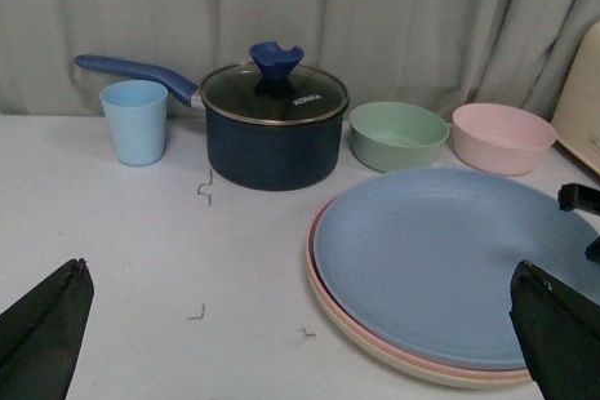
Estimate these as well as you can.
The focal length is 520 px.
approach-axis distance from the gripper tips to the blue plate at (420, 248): 12 inches
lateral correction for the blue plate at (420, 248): Right
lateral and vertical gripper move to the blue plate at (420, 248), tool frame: Right 6 inches; down 10 inches
